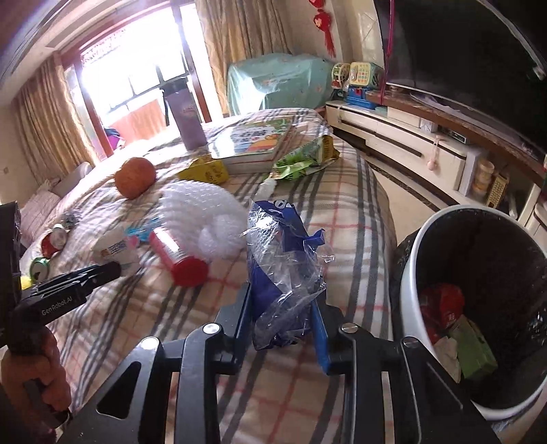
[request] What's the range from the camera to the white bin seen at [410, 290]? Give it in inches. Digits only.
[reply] 4.4
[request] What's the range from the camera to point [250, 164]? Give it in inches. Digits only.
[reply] 11.8
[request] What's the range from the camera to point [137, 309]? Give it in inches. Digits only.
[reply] 6.5
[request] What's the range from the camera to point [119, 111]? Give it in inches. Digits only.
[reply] 95.9
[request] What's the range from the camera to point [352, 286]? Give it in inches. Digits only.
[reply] 5.6
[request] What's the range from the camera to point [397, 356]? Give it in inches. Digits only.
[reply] 2.4
